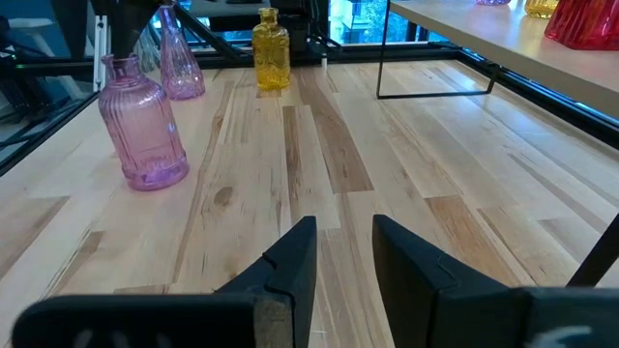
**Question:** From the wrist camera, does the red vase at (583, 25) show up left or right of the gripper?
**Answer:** Right, judging by the image.

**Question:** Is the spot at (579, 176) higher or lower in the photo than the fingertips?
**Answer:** The spot at (579, 176) is higher in the photo.

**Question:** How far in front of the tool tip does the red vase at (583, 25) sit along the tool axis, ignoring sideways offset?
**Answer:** 140 millimeters ahead.

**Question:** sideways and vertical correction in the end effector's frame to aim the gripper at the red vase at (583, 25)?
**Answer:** Move 172 millimeters right and 76 millimeters up.

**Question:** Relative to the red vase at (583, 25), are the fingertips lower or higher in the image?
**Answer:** In the image, the fingertips appear lower than the red vase at (583, 25).

